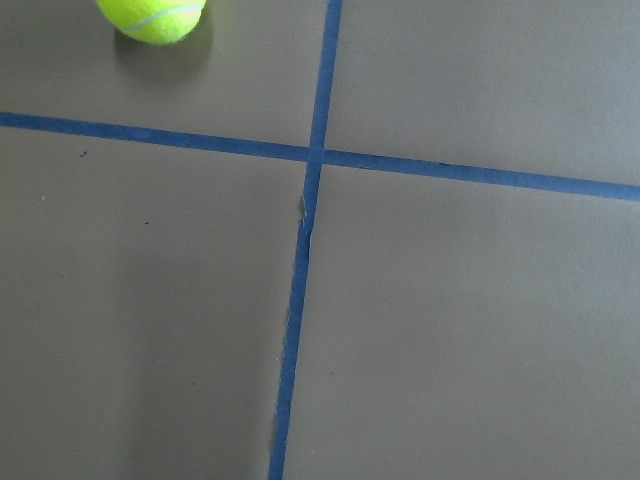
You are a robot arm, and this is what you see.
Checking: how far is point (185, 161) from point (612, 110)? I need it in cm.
29.5 centimetres.
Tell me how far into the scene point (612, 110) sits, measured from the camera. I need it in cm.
31.4 centimetres.
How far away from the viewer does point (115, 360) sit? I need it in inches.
12.7 inches.
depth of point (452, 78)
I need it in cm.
31.7 centimetres.
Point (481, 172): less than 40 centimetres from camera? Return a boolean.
True
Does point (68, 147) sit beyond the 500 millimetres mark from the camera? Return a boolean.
False
